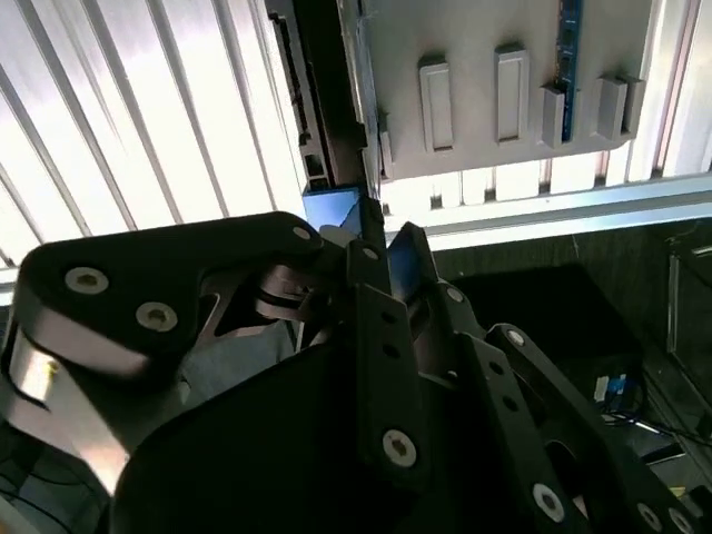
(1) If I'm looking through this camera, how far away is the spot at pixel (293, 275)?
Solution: 10.3 cm
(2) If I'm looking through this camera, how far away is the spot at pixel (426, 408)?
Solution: 8.2 cm
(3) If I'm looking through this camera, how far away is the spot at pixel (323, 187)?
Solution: 16.0 cm
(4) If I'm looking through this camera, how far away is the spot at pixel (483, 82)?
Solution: 27.4 cm
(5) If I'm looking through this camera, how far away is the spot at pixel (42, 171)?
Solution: 32.3 cm
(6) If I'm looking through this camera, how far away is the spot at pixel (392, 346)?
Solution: 8.4 cm
